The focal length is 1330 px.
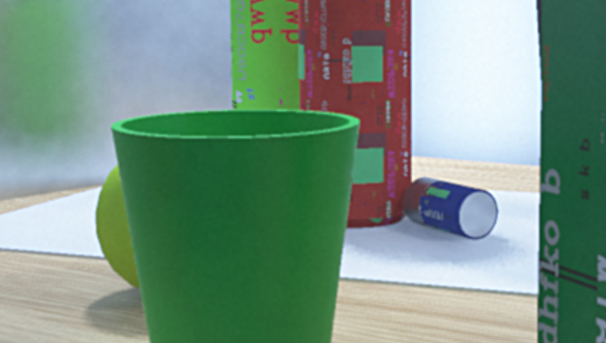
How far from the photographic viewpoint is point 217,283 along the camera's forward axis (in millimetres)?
411

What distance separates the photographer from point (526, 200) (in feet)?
2.576

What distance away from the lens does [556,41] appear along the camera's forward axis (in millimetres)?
371

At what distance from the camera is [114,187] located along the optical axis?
1.818 feet

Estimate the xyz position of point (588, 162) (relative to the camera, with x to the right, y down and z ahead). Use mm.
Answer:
(78, -3, 361)

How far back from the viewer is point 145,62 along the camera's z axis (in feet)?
2.926

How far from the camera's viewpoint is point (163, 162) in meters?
0.405

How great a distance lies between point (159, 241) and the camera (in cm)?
41.6

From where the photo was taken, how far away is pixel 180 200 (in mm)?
406

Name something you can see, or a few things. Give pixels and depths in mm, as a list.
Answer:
- jar [362, 62]: 689 mm
- battery [450, 207]: 671 mm
- cup [238, 249]: 407 mm
